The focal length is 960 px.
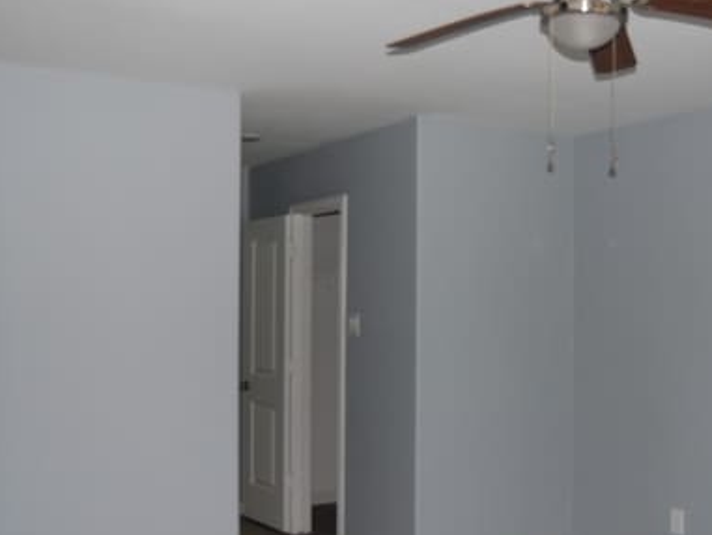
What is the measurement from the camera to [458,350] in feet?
16.4

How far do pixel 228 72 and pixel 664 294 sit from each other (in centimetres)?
242

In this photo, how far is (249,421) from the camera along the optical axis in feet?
21.6

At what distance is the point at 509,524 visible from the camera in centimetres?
514

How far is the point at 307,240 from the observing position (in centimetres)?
616

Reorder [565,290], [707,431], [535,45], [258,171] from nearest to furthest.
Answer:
[535,45]
[707,431]
[565,290]
[258,171]

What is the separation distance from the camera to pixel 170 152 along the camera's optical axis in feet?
14.2

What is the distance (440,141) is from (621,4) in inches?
112

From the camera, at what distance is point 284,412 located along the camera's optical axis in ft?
20.2

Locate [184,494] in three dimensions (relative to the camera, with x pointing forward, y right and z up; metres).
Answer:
(4.30, -0.76, -1.01)

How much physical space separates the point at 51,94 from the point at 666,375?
317 centimetres

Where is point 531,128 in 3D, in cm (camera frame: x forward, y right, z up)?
(519, 96, 76)

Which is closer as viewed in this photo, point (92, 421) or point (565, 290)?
point (92, 421)

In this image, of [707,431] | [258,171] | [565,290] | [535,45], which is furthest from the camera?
[258,171]

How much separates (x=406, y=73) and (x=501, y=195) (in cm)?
133

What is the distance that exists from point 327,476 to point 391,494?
2.12 m

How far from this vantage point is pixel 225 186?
4.42 m

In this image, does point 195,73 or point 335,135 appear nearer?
point 195,73

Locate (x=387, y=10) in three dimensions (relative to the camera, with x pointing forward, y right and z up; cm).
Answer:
(318, 11, 84)

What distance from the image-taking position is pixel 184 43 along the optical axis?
3.66m

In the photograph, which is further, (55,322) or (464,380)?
(464,380)

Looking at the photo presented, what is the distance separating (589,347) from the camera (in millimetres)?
5273

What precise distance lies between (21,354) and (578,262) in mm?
2973
